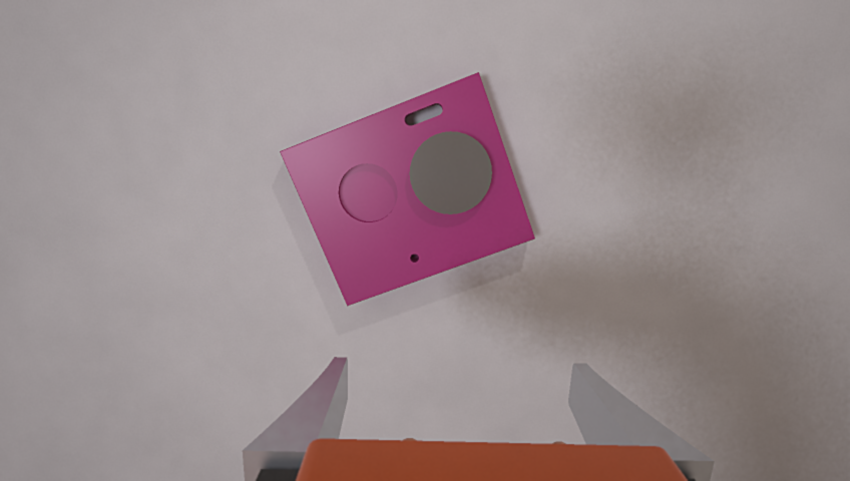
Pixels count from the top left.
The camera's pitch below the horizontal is 77°.
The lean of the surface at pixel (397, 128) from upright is 90°.
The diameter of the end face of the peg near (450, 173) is 5 centimeters.
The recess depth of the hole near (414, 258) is 1 centimeter.
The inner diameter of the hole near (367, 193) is 3 centimeters.
